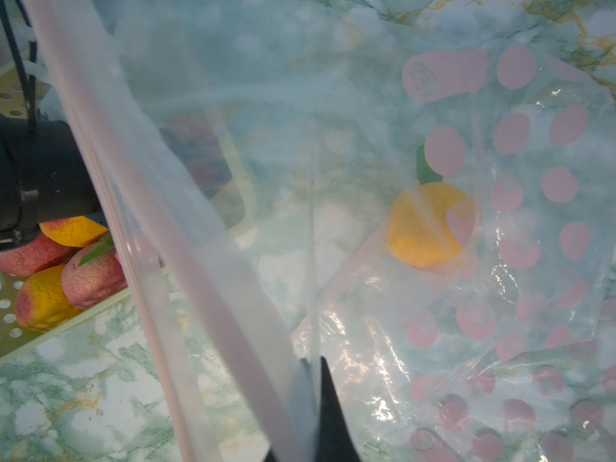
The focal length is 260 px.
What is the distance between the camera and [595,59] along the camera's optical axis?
0.794ft

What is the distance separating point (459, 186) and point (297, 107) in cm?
17.8

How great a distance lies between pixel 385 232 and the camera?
0.261 m

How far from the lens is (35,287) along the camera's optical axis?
23.7cm

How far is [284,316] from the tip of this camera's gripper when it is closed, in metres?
0.179

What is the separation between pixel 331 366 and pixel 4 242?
26.7cm

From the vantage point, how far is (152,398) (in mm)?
284

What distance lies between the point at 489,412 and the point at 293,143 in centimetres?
30.9

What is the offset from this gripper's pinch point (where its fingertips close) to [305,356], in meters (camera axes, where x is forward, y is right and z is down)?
(0.171, -0.001, 0.071)

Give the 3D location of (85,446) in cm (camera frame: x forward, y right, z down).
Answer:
(29.3, -25.4, 22.9)

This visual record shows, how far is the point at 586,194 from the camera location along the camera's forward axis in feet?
0.797

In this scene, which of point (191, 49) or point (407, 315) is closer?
point (407, 315)

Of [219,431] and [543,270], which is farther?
[219,431]

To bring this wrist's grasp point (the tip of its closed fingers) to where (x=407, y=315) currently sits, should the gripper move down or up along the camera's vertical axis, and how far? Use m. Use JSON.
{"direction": "down", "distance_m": 0.029}

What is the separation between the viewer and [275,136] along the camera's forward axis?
0.271 meters

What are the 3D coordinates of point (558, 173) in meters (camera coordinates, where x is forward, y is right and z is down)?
(0.245, 0.233, -0.050)

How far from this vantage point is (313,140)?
26.8 centimetres

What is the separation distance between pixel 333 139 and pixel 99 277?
254 mm

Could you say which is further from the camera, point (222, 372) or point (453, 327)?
point (222, 372)

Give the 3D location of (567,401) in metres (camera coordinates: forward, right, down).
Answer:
(0.244, 0.236, 0.146)

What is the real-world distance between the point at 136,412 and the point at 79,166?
26.4 centimetres

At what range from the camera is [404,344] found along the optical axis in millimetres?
259

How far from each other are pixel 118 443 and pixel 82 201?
0.919 feet

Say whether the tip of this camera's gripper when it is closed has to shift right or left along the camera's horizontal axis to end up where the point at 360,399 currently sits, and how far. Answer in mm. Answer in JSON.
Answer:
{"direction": "right", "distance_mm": 54}

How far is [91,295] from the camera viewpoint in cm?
23.2
